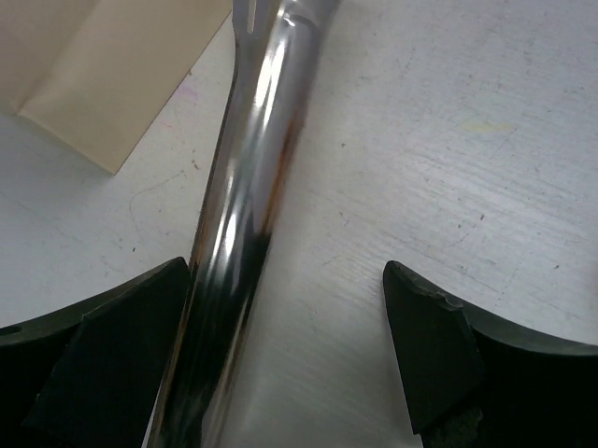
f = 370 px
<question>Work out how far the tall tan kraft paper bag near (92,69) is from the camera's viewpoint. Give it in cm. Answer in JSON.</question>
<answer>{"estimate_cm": 16.0}</answer>
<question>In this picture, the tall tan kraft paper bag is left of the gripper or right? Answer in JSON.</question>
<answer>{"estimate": "left"}</answer>
